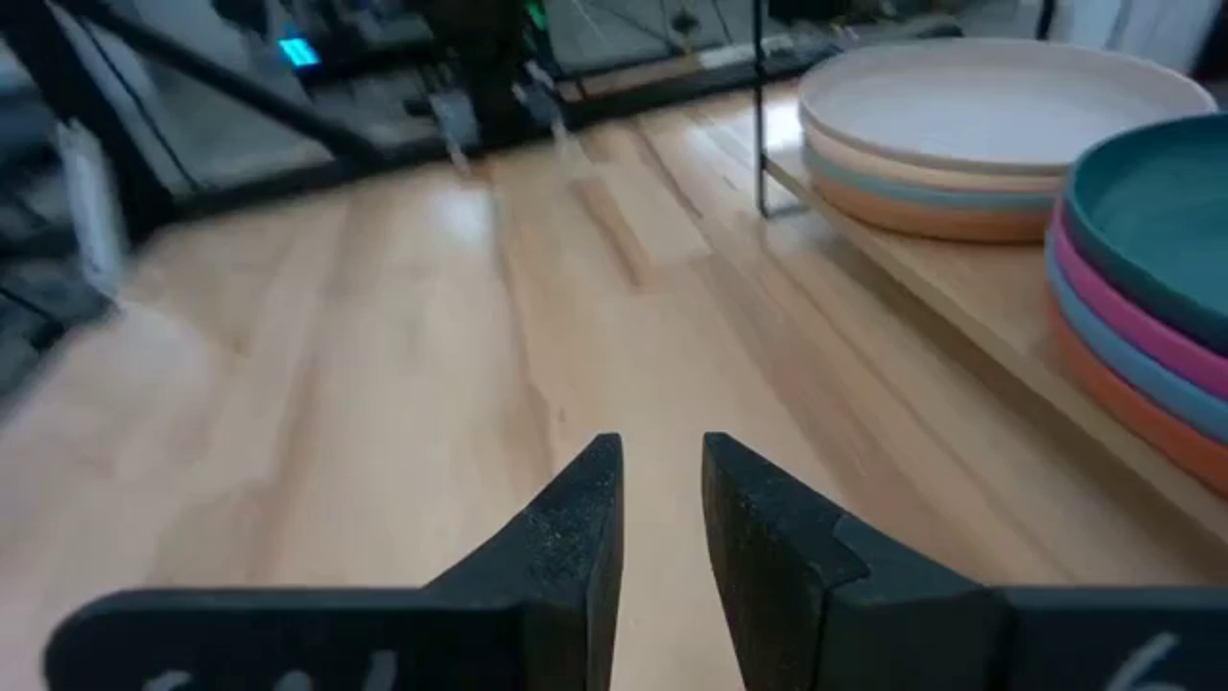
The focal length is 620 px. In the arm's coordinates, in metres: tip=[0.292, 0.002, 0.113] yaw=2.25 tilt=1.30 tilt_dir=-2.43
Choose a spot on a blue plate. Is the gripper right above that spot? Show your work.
Blue plate: at (1175, 394)
Spot straight below the gripper: below the picture
Error right in the picture: about 0.129 m
Error up in the picture: about 0.044 m
Picture right, in the arm's axes = (cos(yaw), sin(yaw)) = (cos(2.25), sin(2.25)) = (-0.628, 0.778)
Picture up, in the arm's axes = (-sin(yaw), cos(yaw)) = (-0.778, -0.628)
Move = error right * picture right + error up * picture up = 0.129 * (-0.628, 0.778) + 0.044 * (-0.778, -0.628) = (-0.115, 0.073) m
Goal = tip + move = (0.292, 0.002) + (-0.115, 0.073) = (0.177, 0.075) m
Distance to move = sqrt((-0.115)^2 + 0.073^2) = 0.136 m
Lined up (within 0.02 m)? 0.136 >= 0.02, so no
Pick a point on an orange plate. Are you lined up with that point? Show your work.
Orange plate: at (1192, 450)
Spot straight below the gripper: below the picture
Error right in the picture: about 0.135 m
Error up in the picture: about 0.037 m
Picture right, in the arm's axes = (cos(yaw), sin(yaw)) = (cos(2.25), sin(2.25)) = (-0.628, 0.778)
Picture up, in the arm's axes = (-sin(yaw), cos(yaw)) = (-0.778, -0.628)
Move = error right * picture right + error up * picture up = 0.135 * (-0.628, 0.778) + 0.037 * (-0.778, -0.628) = (-0.114, 0.082) m
Goal = tip + move = (0.292, 0.002) + (-0.114, 0.082) = (0.178, 0.084) m
Distance to move = sqrt((-0.114)^2 + 0.082^2) = 0.140 m
Lined up (within 0.02 m)? 0.140 >= 0.02, so no
